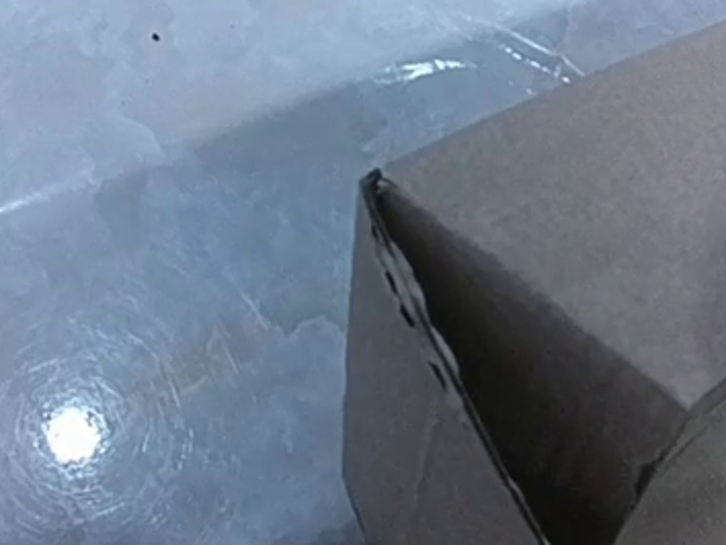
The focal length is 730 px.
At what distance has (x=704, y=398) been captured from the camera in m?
0.07

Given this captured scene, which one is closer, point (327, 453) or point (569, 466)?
point (569, 466)

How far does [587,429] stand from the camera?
0.08 metres

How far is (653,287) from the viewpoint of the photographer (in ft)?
0.25

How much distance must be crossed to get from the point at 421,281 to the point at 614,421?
0.03 metres

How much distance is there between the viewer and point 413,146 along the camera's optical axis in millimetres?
200

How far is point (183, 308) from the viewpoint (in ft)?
0.56

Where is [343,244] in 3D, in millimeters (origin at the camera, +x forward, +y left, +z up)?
(186, 5, 7)

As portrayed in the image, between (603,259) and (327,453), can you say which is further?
(327,453)

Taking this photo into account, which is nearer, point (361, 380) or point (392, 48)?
point (361, 380)

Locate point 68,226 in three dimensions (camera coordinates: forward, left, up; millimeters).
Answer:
(170, 73, 11)

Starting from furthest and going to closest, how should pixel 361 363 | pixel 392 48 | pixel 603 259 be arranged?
pixel 392 48
pixel 361 363
pixel 603 259

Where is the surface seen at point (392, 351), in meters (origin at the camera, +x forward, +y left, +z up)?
(0.097, -0.004, -0.011)

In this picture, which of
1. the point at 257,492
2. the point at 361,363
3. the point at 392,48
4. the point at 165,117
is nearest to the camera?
the point at 361,363

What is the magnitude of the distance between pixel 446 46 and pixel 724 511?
16.3cm

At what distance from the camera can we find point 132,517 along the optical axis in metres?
0.15

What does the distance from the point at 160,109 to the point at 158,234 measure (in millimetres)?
36

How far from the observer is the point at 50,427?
0.15m

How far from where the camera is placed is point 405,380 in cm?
9.7

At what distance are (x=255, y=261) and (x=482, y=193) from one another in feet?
0.33

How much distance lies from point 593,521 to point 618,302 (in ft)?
0.09

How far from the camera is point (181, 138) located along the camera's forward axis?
0.18m

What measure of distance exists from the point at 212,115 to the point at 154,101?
1.6 cm
